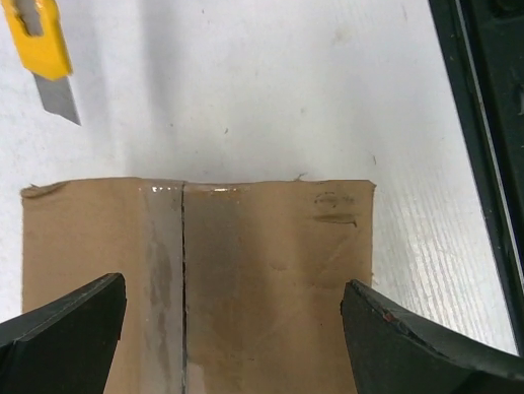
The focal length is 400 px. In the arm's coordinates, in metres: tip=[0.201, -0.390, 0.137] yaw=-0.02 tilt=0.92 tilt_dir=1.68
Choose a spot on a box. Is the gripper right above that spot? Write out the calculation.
Box: pixel (272, 329)
Where the gripper would land: (241, 283)
Error right in the image ≈ 0.013 m
Error up in the image ≈ -0.019 m
Image right, in the arm's axes = (cos(yaw), sin(yaw)) = (cos(-0.02), sin(-0.02)) = (1.000, -0.020)
Image up, in the arm's axes = (-sin(yaw), cos(yaw)) = (0.020, 1.000)
Move = error right · image right + error up · image up = 0.013 · (1.000, -0.020) + (-0.019) · (0.020, 1.000) = (0.013, -0.019) m
New position = tip + move = (0.201, -0.390) + (0.013, -0.019) = (0.214, -0.409) m
Length of the move = √(0.013² + (-0.019)²) = 0.023 m
Lined up (within 0.02 m)? 0.023 ≥ 0.02, so no
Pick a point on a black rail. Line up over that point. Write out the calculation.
Black rail: pixel (521, 145)
Where the gripper would land: (241, 283)
Error right in the image ≈ 0.154 m
Error up in the image ≈ 0.080 m
Image right, in the arm's axes = (cos(yaw), sin(yaw)) = (cos(-0.02), sin(-0.02)) = (1.000, -0.020)
Image up, in the arm's axes = (-sin(yaw), cos(yaw)) = (0.020, 1.000)
Move = error right · image right + error up · image up = 0.154 · (1.000, -0.020) + 0.080 · (0.020, 1.000) = (0.156, 0.077) m
New position = tip + move = (0.201, -0.390) + (0.156, 0.077) = (0.357, -0.313) m
Length of the move = √(0.156² + 0.077²) = 0.174 m
Lined up before the move (within 0.02 m)? 0.174 ≥ 0.02, so no
